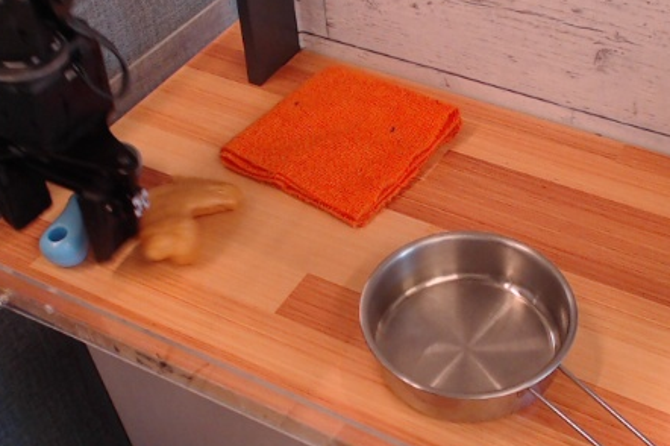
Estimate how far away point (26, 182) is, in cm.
48.0
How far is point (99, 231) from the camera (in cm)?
45.0
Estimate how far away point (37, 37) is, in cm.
39.5
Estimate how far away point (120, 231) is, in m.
0.471
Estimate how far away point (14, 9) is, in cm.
38.4
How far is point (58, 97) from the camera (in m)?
0.423
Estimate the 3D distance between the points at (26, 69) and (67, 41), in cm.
2.8
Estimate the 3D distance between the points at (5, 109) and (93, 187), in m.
0.051
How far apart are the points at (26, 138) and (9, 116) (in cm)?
1.3
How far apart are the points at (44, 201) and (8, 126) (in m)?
0.074
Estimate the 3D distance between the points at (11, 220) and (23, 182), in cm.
2.2
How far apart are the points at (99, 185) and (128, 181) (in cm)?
1.4
